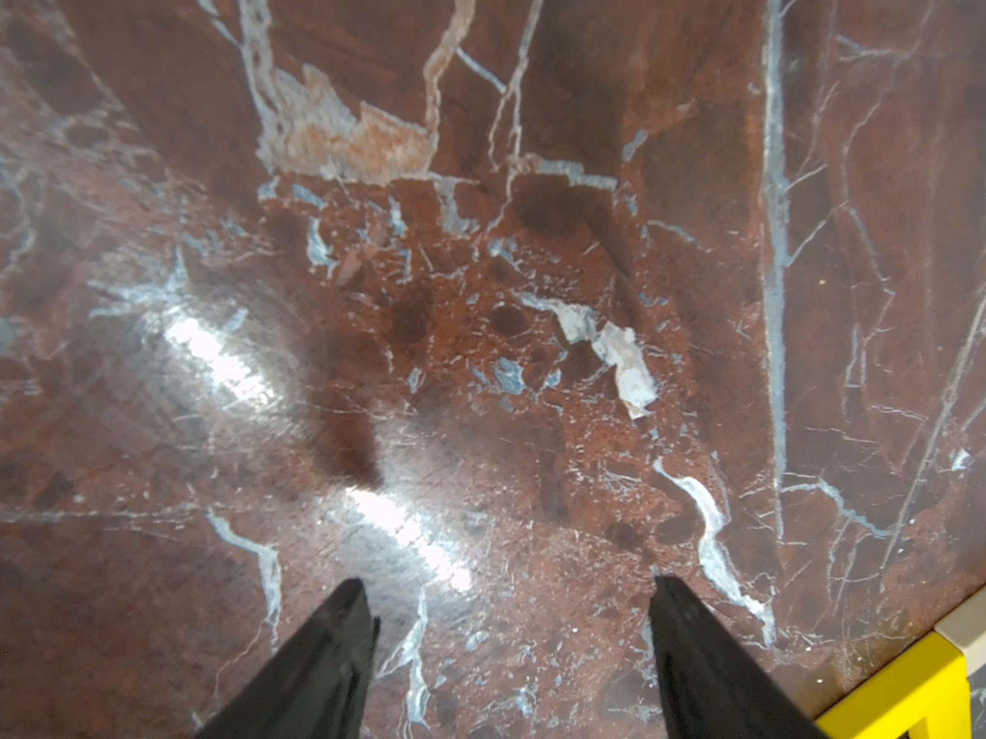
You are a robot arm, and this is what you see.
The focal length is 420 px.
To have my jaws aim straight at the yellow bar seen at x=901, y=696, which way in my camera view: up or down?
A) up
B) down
B
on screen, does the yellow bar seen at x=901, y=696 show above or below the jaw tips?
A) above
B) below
B
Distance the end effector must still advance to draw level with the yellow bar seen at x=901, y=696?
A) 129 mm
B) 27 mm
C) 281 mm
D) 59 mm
D
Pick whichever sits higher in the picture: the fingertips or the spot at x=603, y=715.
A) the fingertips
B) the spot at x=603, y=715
A
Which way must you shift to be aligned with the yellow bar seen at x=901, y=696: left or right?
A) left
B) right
B
